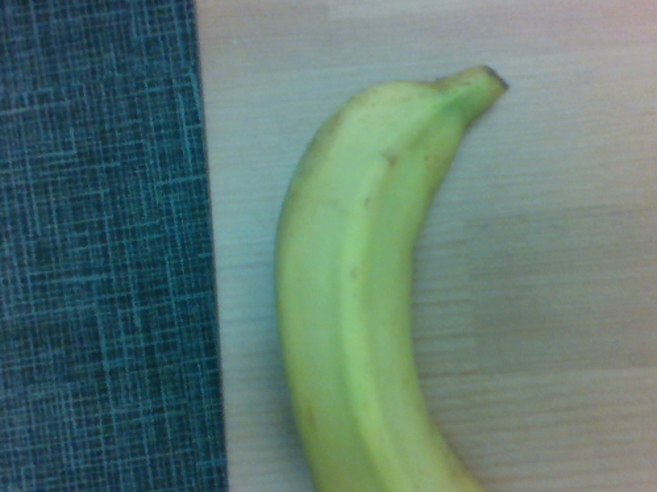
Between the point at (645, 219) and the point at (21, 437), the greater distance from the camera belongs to the point at (21, 437).
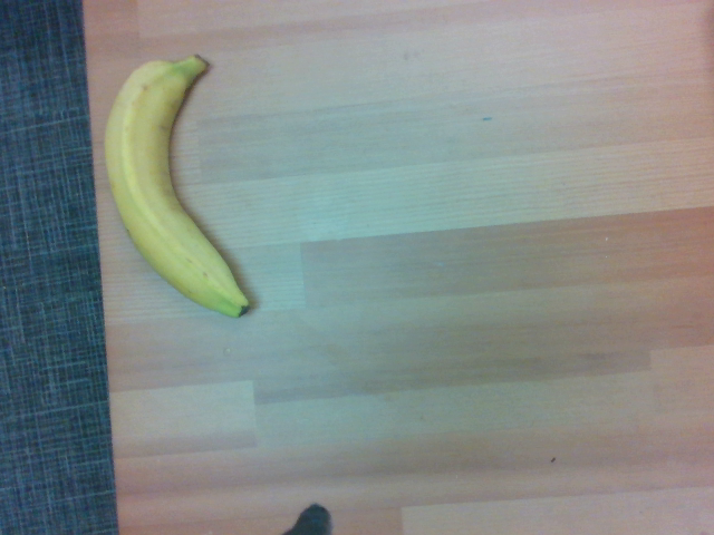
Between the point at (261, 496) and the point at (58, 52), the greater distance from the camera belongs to the point at (58, 52).
